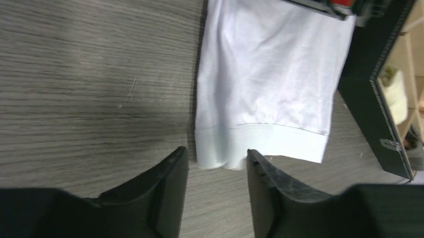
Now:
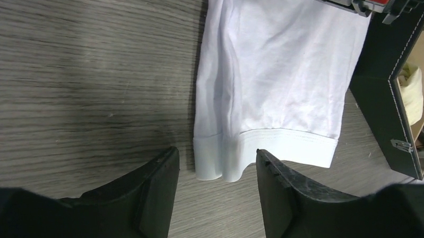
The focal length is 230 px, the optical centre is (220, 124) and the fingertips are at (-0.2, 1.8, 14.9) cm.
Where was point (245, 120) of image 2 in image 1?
[241, 114]
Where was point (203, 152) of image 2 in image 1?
[204, 143]
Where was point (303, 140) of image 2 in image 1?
[295, 136]
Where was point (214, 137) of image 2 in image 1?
[214, 128]
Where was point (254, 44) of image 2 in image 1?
[248, 46]
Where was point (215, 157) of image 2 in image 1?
[216, 147]
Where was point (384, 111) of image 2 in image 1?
[371, 110]
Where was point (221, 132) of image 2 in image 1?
[220, 125]
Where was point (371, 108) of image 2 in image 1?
[359, 109]
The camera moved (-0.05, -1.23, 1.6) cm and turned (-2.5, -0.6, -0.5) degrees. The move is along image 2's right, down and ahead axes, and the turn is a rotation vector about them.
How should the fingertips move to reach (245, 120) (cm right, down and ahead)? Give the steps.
Match in image 1: (241, 114)
Lens distortion: small
With the camera's turn undone = (241, 114) rotated by (2.5, 0.6, 0.5) degrees = (244, 104)
Disparity in y = 104 - 120 = -16 px
Pixels from centre = 104 - 124 = -20 px
Depth = (focal length × move down - pixels from centre × move ahead) / disparity = (230 × (-1.23) - (-20) × 1.6) / (-16) = (-282.9 - (-32)) / (-16) = -250.9 / (-16) = 15.7 cm
Right of the camera = (x - centre x) × depth / focal length = (245 - 220) × 15.7 / 230 = 1.7 cm
Down from the camera = (y - centre y) × depth / focal length = (120 - 124) × 15.7 / 230 = -0.3 cm
From the fingertips = (right, down, depth) - fingertips = (1.7, -0.3, 15.7) - (-0.2, 1.8, 14.9) = (1.9, -2.1, 0.8) cm
Is that point where the fingertips would close? no
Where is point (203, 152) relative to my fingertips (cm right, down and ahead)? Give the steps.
Match in image 1: (204, 143)
Lens distortion: small
With the camera's turn undone = (204, 143) rotated by (2.5, 0.6, 0.5) degrees = (206, 133)
Disparity in y = 133 - 152 = -19 px
Pixels from centre = 133 - 124 = 9 px
Depth = (focal length × move down - pixels from centre × move ahead) / disparity = (230 × (-1.23) - 9 × 1.6) / (-19) = (-282.9 - 14.4) / (-19) = -297.3 / (-19) = 15.6 cm
Right of the camera = (x - centre x) × depth / focal length = (203 - 220) × 15.6 / 230 = -1.2 cm
Down from the camera = (y - centre y) × depth / focal length = (152 - 124) × 15.6 / 230 = 1.9 cm
From the fingertips = (right, down, depth) - fingertips = (-1.2, 1.9, 15.6) - (-0.2, 1.8, 14.9) = (-1.0, 0.1, 0.7) cm
Is that point where the fingertips would close? yes
